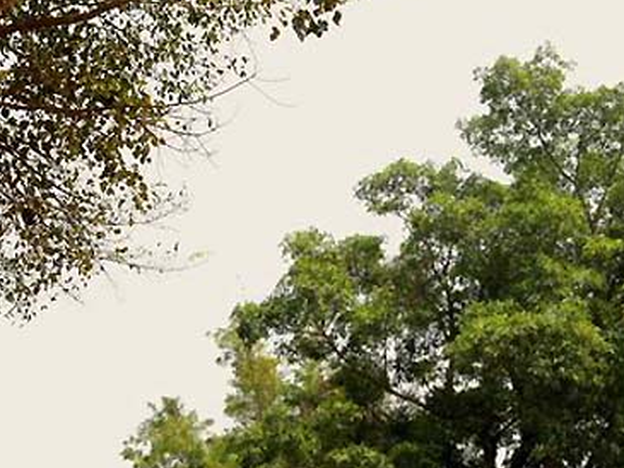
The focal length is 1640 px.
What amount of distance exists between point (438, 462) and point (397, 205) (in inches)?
173

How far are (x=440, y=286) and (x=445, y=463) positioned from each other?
2841mm

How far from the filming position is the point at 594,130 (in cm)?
2652

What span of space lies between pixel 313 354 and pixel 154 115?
747 cm

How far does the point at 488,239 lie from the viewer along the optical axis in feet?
81.8

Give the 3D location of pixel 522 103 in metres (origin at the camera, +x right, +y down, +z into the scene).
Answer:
(3.36, -2.09, 26.77)

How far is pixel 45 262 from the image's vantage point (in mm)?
20553

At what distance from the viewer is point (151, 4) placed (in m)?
18.3

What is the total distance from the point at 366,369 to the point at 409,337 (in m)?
0.88

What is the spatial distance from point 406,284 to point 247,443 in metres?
3.53

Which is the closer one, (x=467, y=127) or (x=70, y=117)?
(x=70, y=117)

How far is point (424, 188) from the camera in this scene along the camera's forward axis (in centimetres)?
2638

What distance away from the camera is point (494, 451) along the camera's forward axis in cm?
2488

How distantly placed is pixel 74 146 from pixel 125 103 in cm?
119

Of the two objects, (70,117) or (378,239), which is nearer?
(70,117)

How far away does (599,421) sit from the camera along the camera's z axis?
2374 cm

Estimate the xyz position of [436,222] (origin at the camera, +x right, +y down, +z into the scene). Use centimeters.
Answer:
(190, -16, 2529)

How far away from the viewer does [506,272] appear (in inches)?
988

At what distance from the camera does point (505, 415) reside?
24489mm

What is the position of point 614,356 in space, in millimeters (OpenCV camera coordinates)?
(4182, 1702, 22996)
